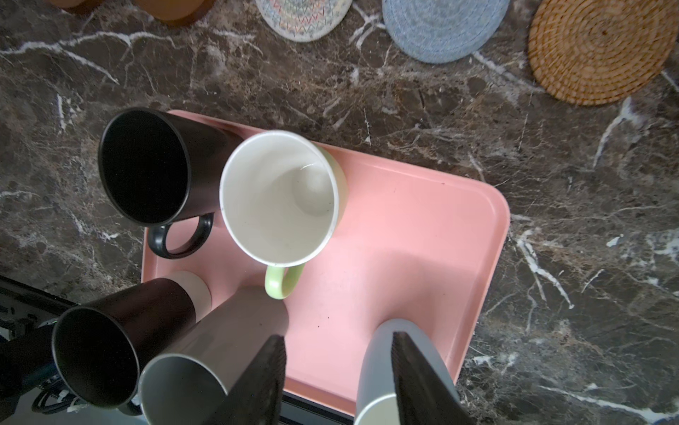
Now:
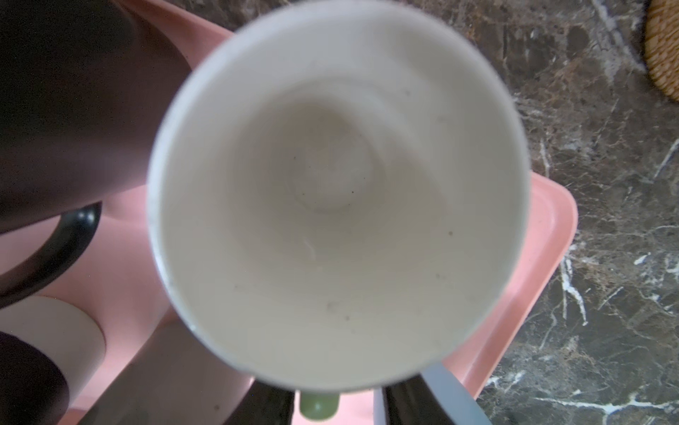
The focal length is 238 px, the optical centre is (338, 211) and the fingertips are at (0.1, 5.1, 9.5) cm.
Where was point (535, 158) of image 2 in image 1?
[467, 165]
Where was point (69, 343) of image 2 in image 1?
[196, 292]
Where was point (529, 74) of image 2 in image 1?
[445, 113]
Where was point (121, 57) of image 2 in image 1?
[221, 152]
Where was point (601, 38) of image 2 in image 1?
[495, 79]
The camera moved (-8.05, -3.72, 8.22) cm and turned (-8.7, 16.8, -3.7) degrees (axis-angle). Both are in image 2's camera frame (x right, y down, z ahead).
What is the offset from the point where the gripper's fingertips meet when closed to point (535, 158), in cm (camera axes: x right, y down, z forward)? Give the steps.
Match in image 1: (467, 165)
Lens distortion: small
With the camera's turn undone = (467, 165) rotated by (8.7, -16.8, 3.7) degrees = (394, 139)
Parallax in x = 394 − 535 = -141 px
Pixels from centre = 394 − 338 = 56 px
Depth = (focal length × move right − pixels from centre × move ahead) / parallax = (238 × (-8.05) − 56 × 8.22) / (-141) = (-1915.9 − 460.32) / (-141) = -2376.22 / (-141) = 16.9 cm
Right of the camera ≈ 14.0 cm
Down from the camera ≈ -3.5 cm
From the fingertips = (right, down, depth) − fingertips = (14.0, -3.5, 16.9) − (0.1, 5.1, 9.5) = (13.9, -8.6, 7.4) cm
Between the fingers? no
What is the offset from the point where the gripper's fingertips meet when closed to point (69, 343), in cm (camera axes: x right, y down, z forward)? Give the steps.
Match in image 1: (196, 292)
Lens distortion: small
With the camera's turn undone = (196, 292) rotated by (8.7, -16.8, 3.7) degrees = (82, 255)
Parallax in y = 255 − 343 = -88 px
Pixels from centre = 255 − 211 = 44 px
Depth = (focal length × move down − pixels from centre × move ahead) / parallax = (238 × (-3.72) − 44 × 8.22) / (-88) = (-885.36 − 361.68) / (-88) = -1247.04 / (-88) = 14.2 cm
Right of the camera ≈ -16.1 cm
Down from the camera ≈ 7.4 cm
From the fingertips = (right, down, depth) − fingertips = (-16.1, 7.4, 14.2) − (0.1, 5.1, 9.5) = (-16.2, 2.3, 4.7) cm
Between the fingers? no
